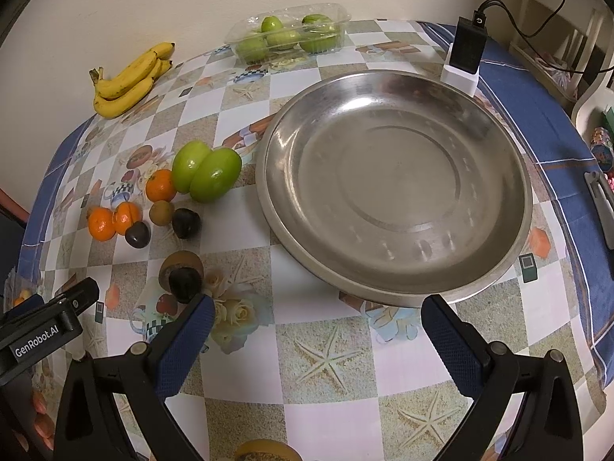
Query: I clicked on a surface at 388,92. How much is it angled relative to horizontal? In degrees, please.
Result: 53
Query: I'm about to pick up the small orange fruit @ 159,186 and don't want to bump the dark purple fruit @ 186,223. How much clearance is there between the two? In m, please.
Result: 0.032
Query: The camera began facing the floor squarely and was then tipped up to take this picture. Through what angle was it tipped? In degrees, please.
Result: 24
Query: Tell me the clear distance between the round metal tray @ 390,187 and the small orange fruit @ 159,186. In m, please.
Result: 0.102
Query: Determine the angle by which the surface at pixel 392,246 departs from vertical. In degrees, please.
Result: 89
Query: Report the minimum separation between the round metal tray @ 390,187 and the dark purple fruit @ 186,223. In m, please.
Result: 0.065
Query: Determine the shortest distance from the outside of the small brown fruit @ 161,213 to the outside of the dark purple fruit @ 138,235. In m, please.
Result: 0.011
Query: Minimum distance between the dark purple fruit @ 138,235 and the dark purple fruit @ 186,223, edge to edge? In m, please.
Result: 0.041
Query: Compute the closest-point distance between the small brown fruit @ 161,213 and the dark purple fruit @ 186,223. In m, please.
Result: 0.016
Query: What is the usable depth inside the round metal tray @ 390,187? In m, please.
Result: 0.032
